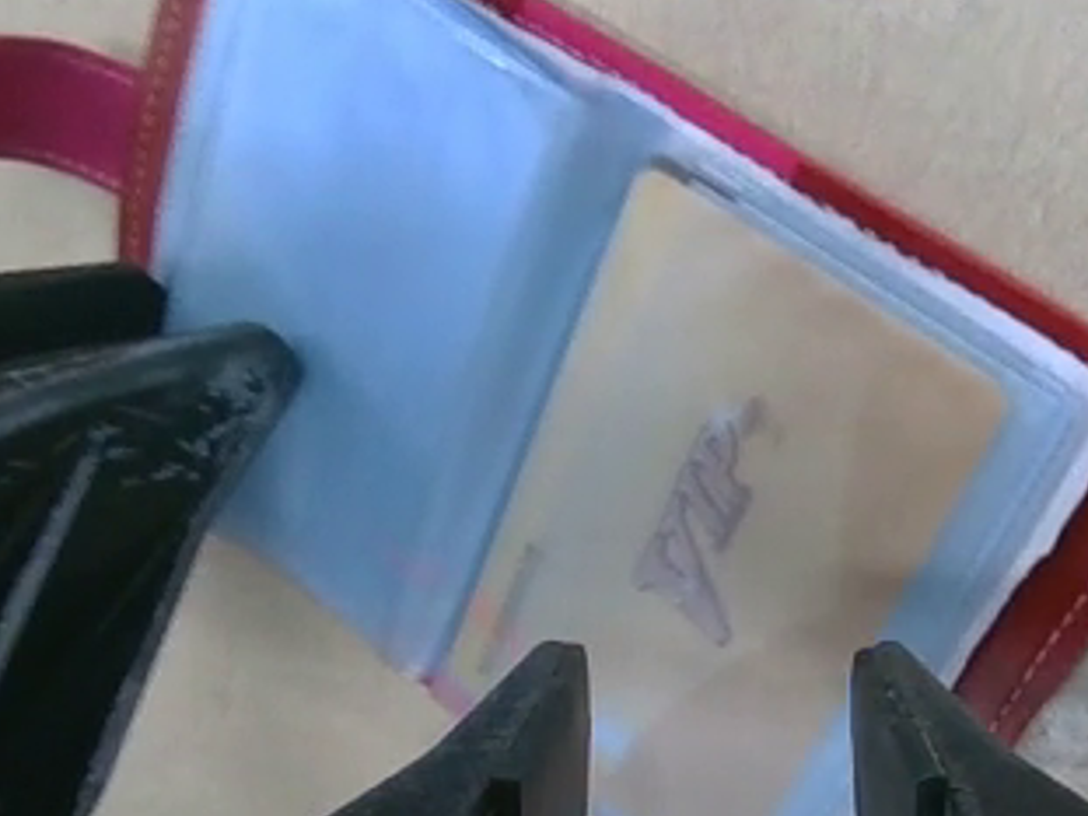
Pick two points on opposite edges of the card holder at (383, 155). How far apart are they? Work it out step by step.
Real span: about 15.8 cm
Opposite edges: (162, 10), (1025, 719)
Span in pixels = sqrt((1025 - 162)^2 + (719 - 10)^2) = 1117 px
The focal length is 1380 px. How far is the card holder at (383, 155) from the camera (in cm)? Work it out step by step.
Distance from the camera = focal length * real span / span in pixels = 1380 * 15.8 / 1117 = 19.5 cm
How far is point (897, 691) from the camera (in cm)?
12.6
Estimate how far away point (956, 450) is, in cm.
15.9
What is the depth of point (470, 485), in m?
0.194
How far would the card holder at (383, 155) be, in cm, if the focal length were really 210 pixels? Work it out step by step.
Distance from the camera = focal length * real span / span in pixels = 210 * 15.8 / 1117 = 3.0 cm
